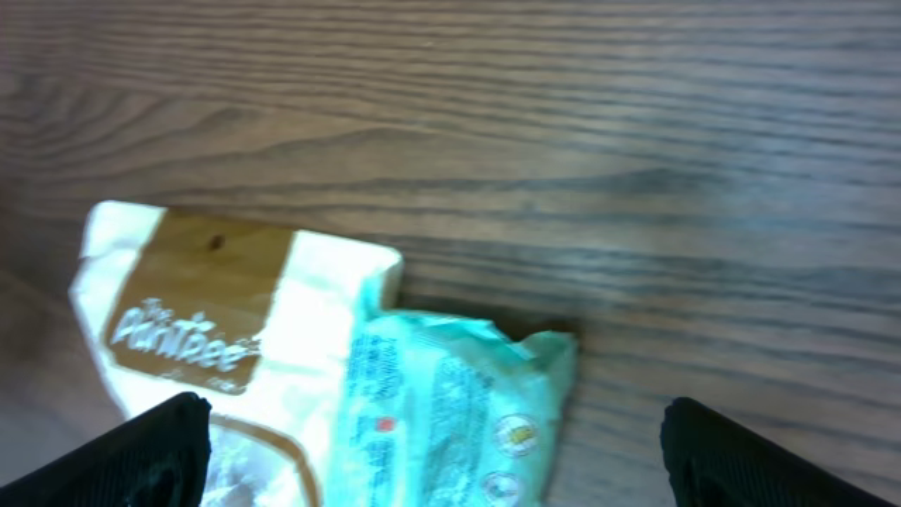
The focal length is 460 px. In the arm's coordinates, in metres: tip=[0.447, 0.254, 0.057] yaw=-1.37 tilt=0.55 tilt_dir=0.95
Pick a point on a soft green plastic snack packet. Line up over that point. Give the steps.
Soft green plastic snack packet: at (455, 393)
Going straight down, the gripper lands at: (493, 374)
Offset right in the image ≈ -0.012 m
Offset up in the image ≈ -0.008 m
Image right, in the arm's axes = (cos(yaw), sin(yaw)) = (cos(-1.37), sin(-1.37)) = (0.199, -0.980)
Image up, in the arm's axes = (-sin(yaw), cos(yaw)) = (0.980, 0.199)
Move = offset right × image right + offset up × image up = -0.012 × (0.199, -0.980) + (-0.008) × (0.980, 0.199) = (-0.010, 0.010) m
Goal = tip + move = (0.447, 0.254) + (-0.010, 0.010) = (0.437, 0.264) m
Distance to move = √((-0.010)² + 0.010²) = 0.014 m
Already lined up (within 0.02 m)? 0.014 < 0.02, so yes
